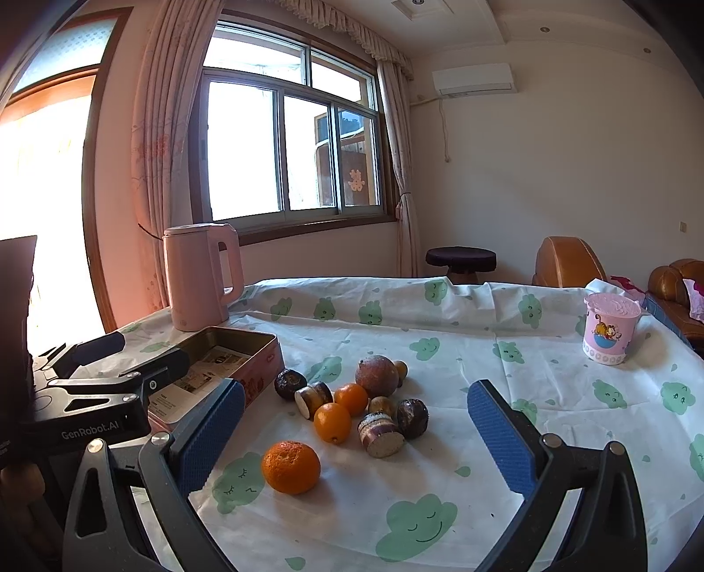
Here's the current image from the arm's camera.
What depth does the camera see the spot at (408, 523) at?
0.5 ft
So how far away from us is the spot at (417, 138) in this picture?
7.6 ft
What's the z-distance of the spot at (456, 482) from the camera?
0.6 ft
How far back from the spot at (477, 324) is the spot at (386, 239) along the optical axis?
6.4 ft
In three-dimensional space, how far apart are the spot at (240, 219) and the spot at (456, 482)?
4.9 ft
